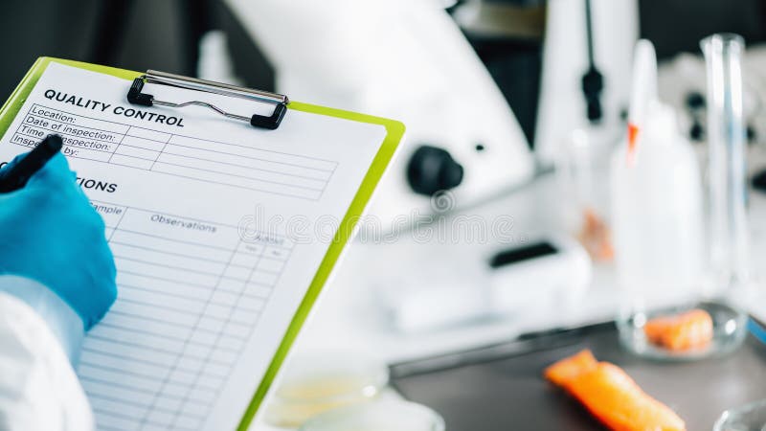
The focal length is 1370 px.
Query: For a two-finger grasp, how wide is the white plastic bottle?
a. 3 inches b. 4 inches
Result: a.
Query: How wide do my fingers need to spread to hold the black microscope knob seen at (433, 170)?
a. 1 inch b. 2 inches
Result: b.
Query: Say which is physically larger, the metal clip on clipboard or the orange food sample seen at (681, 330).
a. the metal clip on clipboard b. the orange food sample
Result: a.
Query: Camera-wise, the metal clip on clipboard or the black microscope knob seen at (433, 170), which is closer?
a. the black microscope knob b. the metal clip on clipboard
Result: b.
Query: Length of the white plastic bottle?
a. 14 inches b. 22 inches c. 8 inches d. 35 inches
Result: c.
